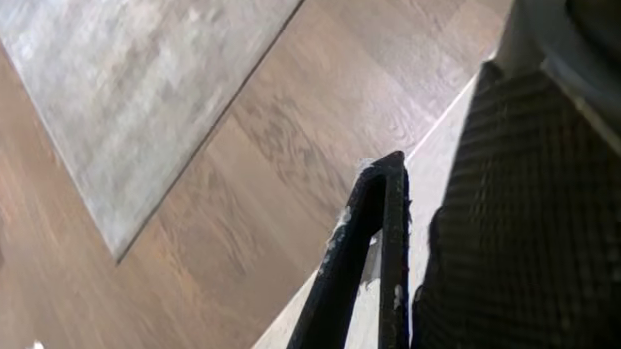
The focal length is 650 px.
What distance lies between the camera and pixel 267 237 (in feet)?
5.63

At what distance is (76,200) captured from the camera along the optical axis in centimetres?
231.4

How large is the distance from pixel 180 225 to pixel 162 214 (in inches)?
3.71

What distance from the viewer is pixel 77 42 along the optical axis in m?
2.53

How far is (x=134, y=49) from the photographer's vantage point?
228.9cm

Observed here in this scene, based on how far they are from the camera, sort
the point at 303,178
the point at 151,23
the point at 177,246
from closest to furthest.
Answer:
the point at 303,178 → the point at 177,246 → the point at 151,23

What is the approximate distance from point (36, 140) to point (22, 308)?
0.61 meters

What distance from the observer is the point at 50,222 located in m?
2.39

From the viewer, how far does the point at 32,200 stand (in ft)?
8.20

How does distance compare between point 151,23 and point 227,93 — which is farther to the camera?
point 151,23

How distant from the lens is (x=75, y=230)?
2285 millimetres

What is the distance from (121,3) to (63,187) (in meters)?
0.67

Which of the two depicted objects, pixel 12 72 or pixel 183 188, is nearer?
pixel 183 188

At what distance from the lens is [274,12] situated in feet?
6.20

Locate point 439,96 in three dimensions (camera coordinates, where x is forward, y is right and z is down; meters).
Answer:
(1.456, 0.297, -0.178)

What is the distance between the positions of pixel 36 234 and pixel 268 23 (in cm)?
118.1

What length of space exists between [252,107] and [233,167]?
175mm

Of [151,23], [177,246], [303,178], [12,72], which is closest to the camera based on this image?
[303,178]

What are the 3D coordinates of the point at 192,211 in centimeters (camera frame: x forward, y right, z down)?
(192.6, -32.8, 10.9)

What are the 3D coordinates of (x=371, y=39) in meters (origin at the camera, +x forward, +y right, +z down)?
(1.632, 0.158, -0.337)

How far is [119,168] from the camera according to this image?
219.5 centimetres

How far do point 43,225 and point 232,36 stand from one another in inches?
39.62

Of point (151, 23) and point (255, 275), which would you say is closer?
point (255, 275)
